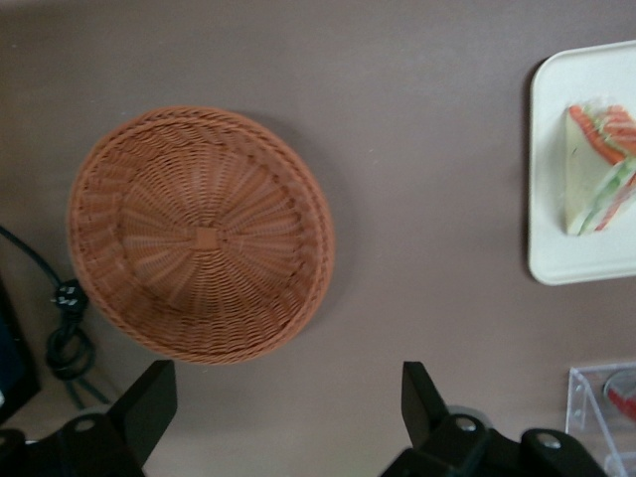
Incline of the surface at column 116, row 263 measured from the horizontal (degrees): 55
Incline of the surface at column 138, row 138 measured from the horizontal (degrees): 58
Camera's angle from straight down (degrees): 16
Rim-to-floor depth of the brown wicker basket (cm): 4.3
